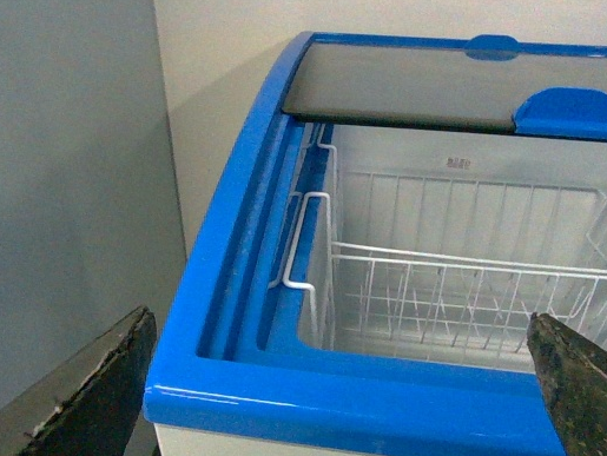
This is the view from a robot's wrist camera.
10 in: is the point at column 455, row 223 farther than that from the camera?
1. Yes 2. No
1.
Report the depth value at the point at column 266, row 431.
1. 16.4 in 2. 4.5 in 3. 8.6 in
3.
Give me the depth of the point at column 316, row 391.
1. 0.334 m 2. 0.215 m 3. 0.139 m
2.
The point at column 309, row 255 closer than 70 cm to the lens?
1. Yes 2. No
1.
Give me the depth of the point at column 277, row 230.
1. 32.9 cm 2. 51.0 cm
1.
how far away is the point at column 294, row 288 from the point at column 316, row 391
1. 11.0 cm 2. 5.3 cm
1.
